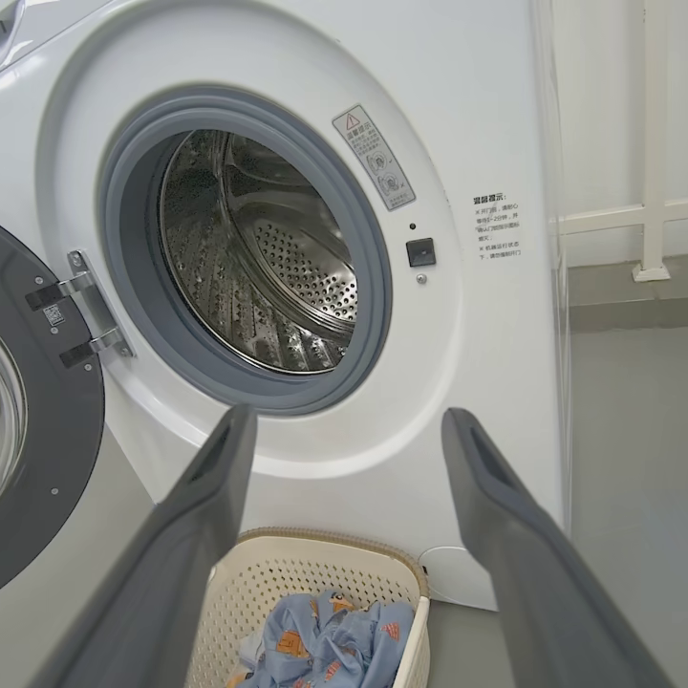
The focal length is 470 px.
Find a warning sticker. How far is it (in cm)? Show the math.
Position in the image: (374, 158)
Edge pixels: (345, 112), (406, 205)
Apparent size = sqrt((406 - 345)^2 + (205 - 112)^2) = 111 px
True size: about 8.0 cm
Distance = focal length * true size / apparent size = 470 * 8.0 / 111 = 33.9 cm
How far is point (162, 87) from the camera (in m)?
0.39
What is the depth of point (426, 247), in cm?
36.5
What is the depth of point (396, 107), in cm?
31.6
